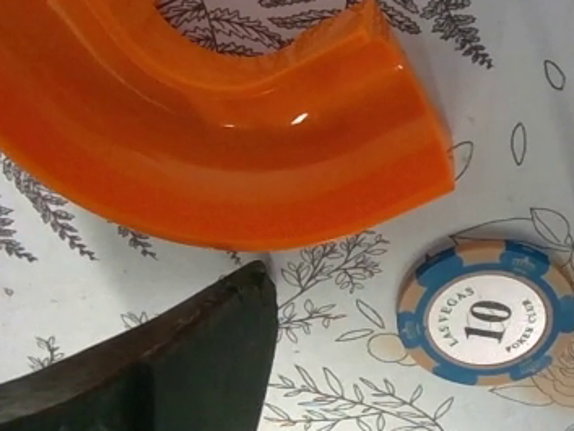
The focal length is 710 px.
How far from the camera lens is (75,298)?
168 mm

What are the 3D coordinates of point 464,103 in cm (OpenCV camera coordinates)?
(3.3, -2.1, 12.7)

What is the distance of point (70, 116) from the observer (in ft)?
0.419

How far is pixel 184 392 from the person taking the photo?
0.342 ft

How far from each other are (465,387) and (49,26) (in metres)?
0.116

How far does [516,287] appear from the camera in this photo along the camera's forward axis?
0.470 feet

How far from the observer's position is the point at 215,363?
0.117 meters

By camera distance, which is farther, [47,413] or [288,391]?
[288,391]

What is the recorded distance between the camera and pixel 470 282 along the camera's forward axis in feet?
0.474

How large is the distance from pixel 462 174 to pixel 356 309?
41 mm

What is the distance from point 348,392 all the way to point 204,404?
6.7 centimetres

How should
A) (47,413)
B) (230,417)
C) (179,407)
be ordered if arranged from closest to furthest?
(47,413), (179,407), (230,417)

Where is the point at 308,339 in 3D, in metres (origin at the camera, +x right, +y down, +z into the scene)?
(0.006, 0.028, 0.164)

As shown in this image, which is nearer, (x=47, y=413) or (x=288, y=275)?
(x=47, y=413)

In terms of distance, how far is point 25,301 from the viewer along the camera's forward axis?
170mm

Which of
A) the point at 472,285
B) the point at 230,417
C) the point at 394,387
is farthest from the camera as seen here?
the point at 394,387

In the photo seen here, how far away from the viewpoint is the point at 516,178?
133 mm

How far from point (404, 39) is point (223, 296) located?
0.179ft

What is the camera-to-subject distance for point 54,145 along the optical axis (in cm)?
12.8

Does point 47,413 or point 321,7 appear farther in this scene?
point 321,7

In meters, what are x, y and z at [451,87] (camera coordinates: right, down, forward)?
(0.030, -0.024, 0.125)

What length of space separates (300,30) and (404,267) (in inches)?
2.15

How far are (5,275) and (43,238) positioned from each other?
1.4 centimetres
